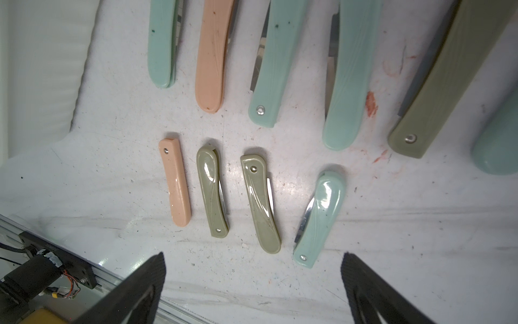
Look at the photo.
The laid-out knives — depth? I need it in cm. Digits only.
16.3
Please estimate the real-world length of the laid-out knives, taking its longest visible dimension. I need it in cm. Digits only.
9.8
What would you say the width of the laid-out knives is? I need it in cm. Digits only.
1.9
